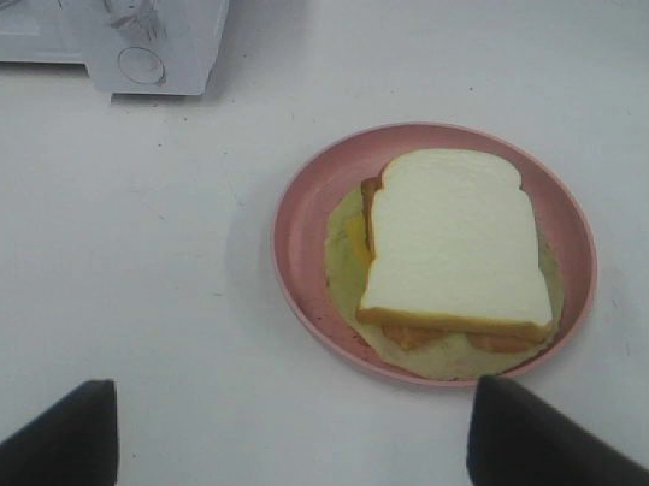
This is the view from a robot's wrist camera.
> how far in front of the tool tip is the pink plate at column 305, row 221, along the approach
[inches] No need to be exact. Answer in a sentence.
In the gripper's forward direction, the gap from the tips to the pink plate at column 305, row 221 measures 12 inches.
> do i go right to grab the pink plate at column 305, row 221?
Yes.
